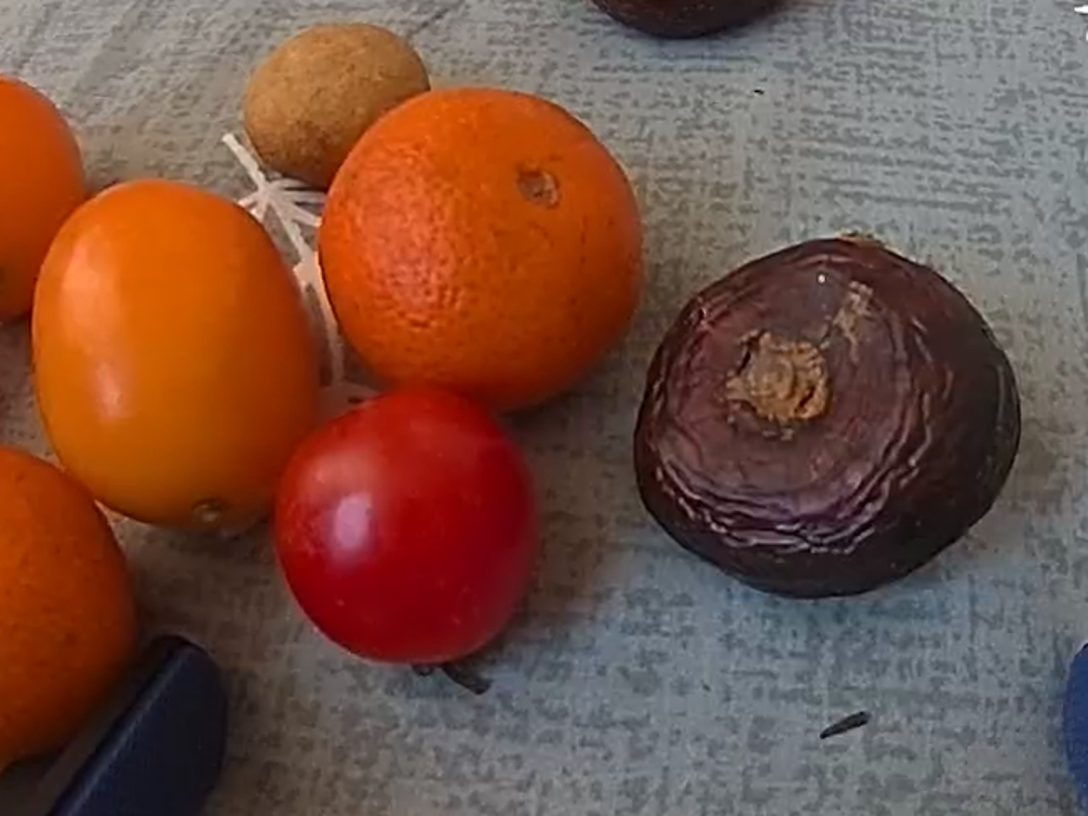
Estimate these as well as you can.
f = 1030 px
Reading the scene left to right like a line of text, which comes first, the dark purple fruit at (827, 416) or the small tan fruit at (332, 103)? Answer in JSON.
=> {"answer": "the small tan fruit"}
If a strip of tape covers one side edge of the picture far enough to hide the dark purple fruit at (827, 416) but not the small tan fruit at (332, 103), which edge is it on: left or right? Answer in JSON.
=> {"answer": "right"}
